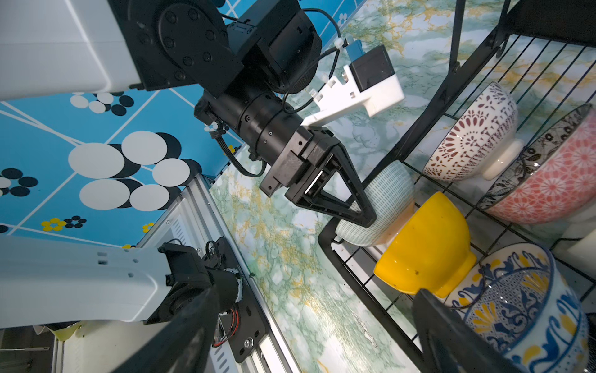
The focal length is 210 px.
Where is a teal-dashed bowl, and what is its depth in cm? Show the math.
Location: (381, 196)
Opposite edges: (355, 245), (409, 174)
Apparent size = √((409 − 355)² + (245 − 174)²) = 89 px
Actual size ≈ 9.4 cm
Depth = focal length × actual size ÷ apparent size = 210 × 9.4 ÷ 89 = 22.2 cm
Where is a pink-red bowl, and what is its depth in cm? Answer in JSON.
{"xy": [555, 184], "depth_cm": 16.4}
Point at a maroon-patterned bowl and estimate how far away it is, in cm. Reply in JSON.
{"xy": [474, 135], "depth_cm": 20.0}
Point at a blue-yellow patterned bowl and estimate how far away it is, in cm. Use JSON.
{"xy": [515, 306], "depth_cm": 19.6}
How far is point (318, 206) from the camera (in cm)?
21.6
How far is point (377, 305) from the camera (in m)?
0.25
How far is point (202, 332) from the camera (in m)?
0.08
